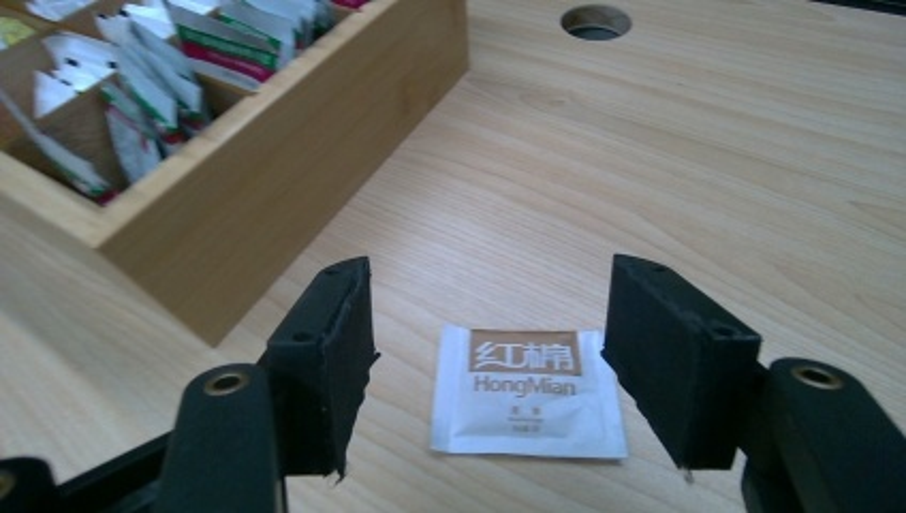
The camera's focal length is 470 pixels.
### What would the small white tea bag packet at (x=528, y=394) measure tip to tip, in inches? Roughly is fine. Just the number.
3

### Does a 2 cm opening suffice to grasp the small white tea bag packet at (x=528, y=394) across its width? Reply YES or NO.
NO

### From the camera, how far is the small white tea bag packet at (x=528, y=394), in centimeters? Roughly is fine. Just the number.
18

